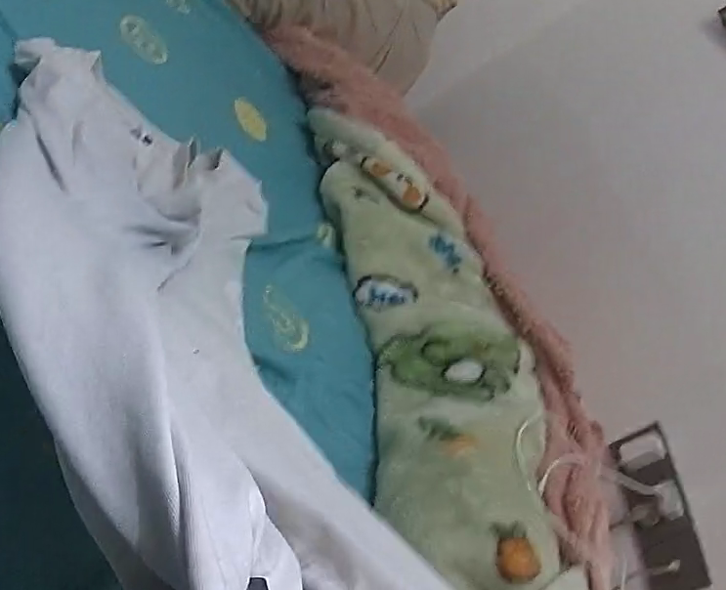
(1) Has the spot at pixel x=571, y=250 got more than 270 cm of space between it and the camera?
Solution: no
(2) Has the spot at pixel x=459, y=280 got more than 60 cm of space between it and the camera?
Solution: yes
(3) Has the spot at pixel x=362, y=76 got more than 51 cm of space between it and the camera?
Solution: yes
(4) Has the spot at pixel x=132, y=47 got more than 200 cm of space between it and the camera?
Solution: no
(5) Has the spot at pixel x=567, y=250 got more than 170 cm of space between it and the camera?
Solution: no
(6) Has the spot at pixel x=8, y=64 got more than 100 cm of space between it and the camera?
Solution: no
